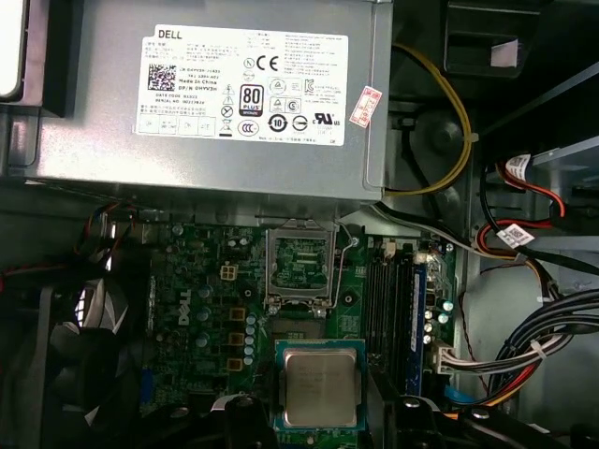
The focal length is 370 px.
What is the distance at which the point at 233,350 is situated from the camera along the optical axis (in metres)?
0.274

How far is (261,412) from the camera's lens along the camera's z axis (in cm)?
10.3

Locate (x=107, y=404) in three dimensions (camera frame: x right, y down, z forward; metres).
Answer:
(-0.109, 0.099, 0.206)

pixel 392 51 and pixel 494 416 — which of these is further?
pixel 392 51

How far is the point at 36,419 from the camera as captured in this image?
0.432ft

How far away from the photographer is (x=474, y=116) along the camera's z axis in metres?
0.291

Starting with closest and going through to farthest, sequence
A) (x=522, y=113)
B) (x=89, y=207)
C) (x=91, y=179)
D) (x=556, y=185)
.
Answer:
(x=91, y=179)
(x=89, y=207)
(x=522, y=113)
(x=556, y=185)

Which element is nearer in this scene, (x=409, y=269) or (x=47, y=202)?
(x=47, y=202)

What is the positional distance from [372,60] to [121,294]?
17.4 cm

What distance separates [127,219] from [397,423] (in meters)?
0.216

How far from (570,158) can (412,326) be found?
0.464 ft

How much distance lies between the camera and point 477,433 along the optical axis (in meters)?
0.099

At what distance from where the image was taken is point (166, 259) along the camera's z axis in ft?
0.907

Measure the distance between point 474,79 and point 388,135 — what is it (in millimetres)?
148

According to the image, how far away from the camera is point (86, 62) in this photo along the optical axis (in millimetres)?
137

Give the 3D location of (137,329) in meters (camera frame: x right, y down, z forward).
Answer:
(-0.099, 0.061, 0.223)

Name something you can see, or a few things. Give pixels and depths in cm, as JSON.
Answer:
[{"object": "socket", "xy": [299, 267], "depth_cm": 27.8}, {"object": "white label", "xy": [225, 94], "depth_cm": 13.8}]

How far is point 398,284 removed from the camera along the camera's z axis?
27.5 centimetres
